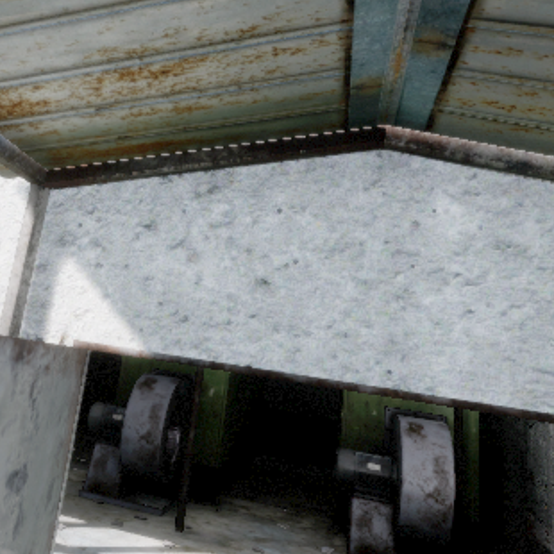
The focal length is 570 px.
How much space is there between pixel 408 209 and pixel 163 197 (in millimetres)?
1011

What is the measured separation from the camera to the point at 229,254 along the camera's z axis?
2401 millimetres

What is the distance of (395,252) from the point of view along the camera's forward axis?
7.71 feet

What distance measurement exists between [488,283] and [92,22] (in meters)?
1.68

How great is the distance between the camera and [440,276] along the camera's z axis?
7.62 ft

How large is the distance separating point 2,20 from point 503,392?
6.67 ft

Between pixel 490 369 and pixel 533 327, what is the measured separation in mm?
210

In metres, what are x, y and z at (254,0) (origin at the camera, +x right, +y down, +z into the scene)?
(-0.06, -0.74, 1.46)

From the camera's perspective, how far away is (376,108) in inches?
85.1

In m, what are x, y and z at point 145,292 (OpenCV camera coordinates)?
(-0.57, 0.06, 2.40)

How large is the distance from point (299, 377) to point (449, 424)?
833cm

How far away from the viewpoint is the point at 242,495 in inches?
450

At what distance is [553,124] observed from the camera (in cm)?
203

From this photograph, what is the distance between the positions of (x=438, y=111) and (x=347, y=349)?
3.05ft

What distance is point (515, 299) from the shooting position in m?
2.29

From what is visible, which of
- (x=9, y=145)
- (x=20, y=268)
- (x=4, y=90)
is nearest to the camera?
(x=4, y=90)

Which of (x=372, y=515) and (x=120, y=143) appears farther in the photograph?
(x=372, y=515)

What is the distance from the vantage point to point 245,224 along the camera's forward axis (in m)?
2.42

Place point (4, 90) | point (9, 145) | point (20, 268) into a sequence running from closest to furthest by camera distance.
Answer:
point (4, 90) → point (9, 145) → point (20, 268)

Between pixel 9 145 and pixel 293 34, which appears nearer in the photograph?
pixel 293 34

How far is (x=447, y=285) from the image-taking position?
231cm

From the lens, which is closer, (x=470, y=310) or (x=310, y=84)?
(x=310, y=84)

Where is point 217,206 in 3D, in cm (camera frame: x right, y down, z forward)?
(-27, -31, 244)
